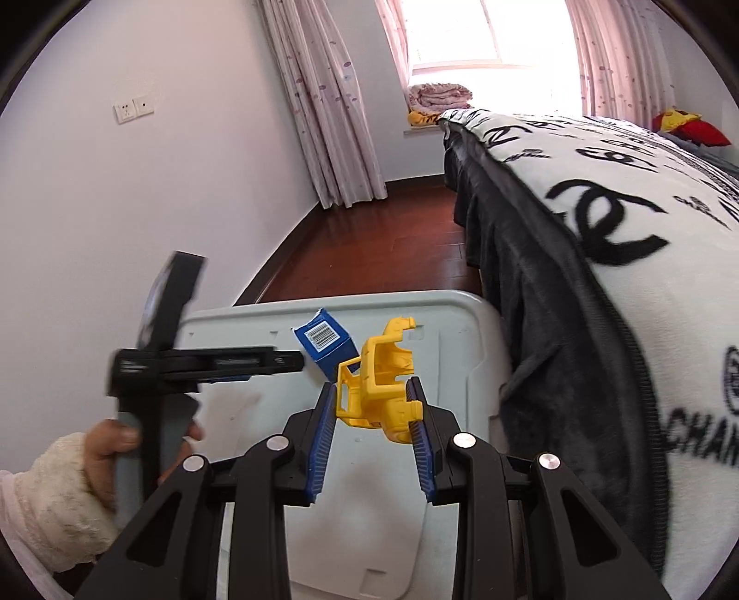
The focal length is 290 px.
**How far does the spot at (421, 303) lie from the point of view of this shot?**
The depth is 39.5cm.

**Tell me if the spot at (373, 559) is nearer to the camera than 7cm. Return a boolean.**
false

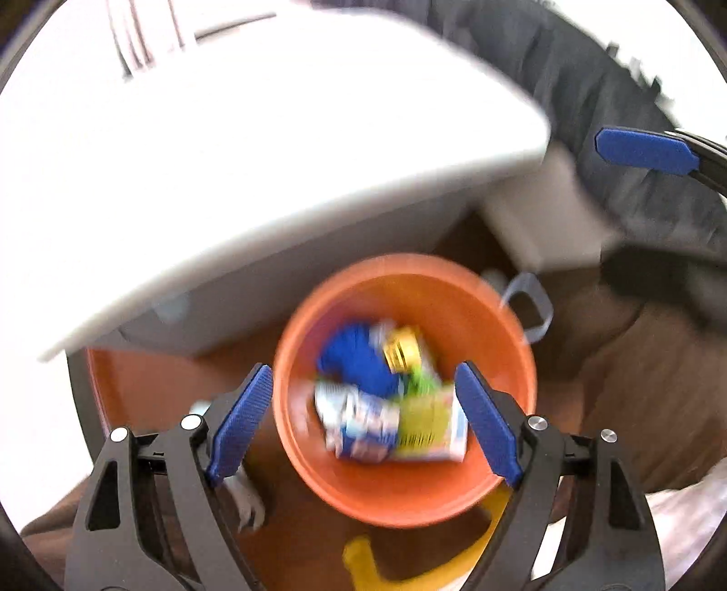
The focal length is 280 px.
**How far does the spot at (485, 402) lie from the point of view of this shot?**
The depth is 8.7cm.

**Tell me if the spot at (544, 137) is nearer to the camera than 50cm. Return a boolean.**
true

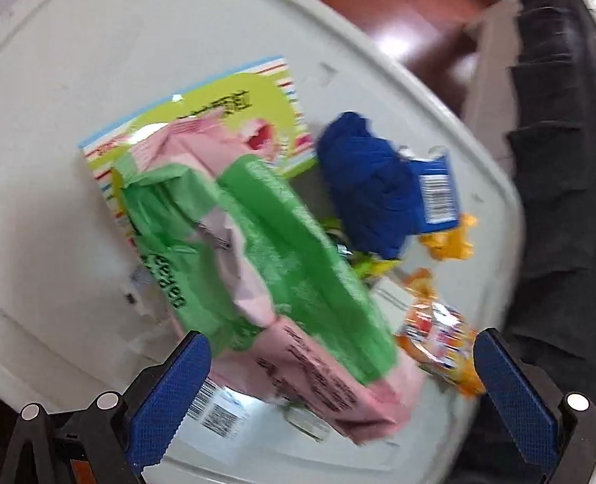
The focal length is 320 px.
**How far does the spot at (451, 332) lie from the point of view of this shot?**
The depth is 24.7cm.

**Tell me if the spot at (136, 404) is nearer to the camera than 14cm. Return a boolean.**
true

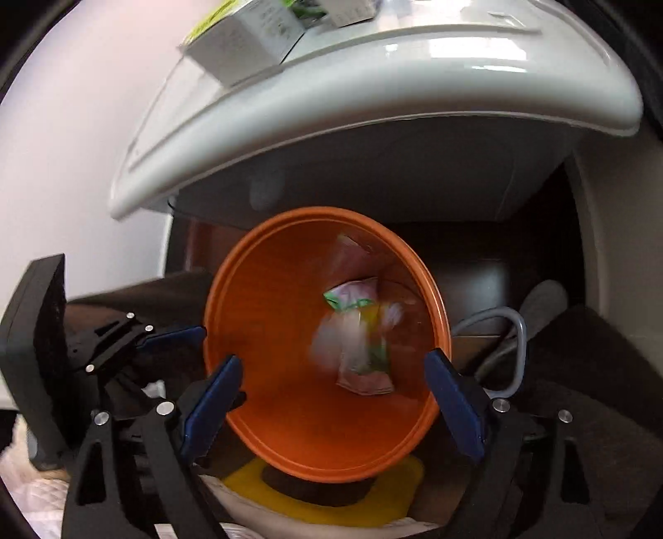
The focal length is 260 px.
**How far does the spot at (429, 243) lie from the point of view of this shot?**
The depth is 38.3cm.

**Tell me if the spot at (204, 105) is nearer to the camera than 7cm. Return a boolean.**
false

